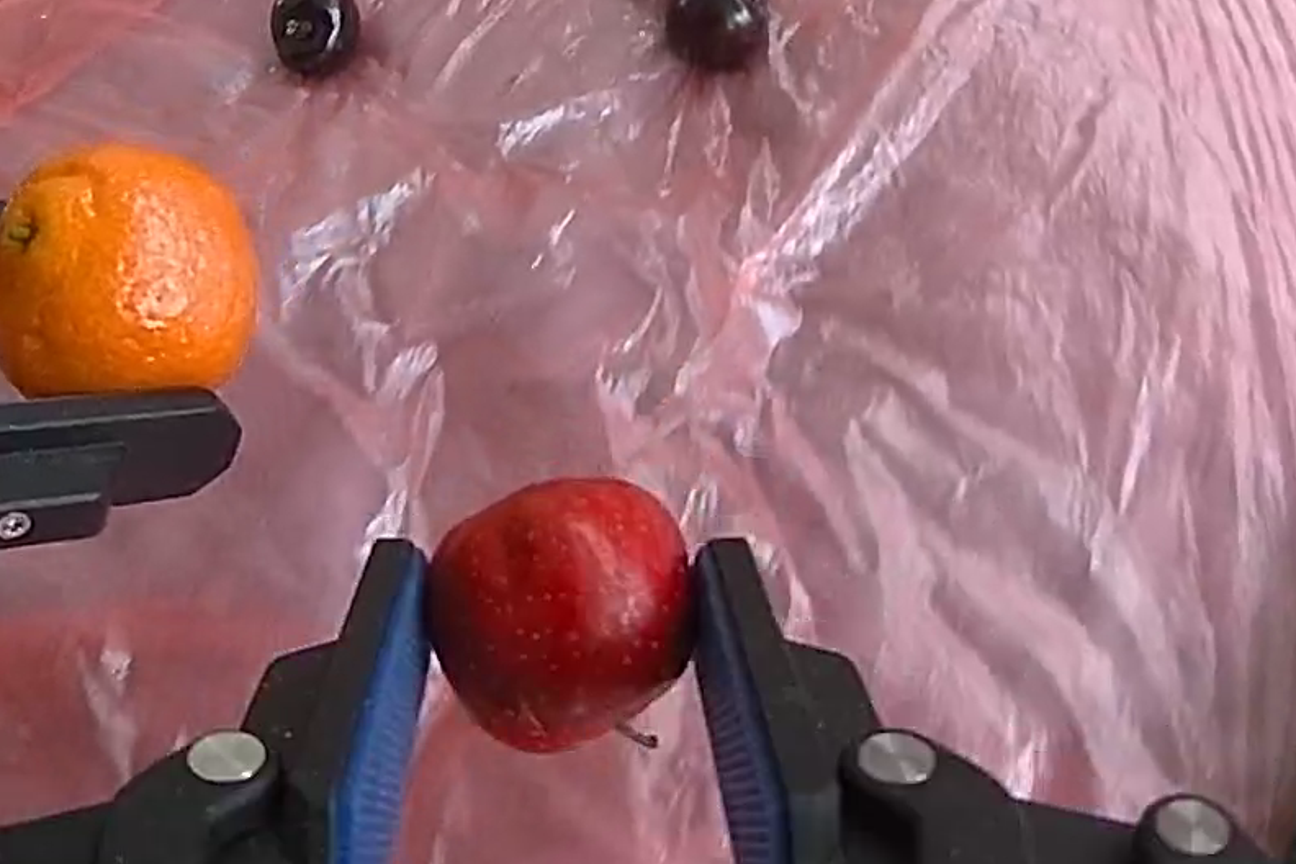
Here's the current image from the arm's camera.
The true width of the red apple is 30 mm.
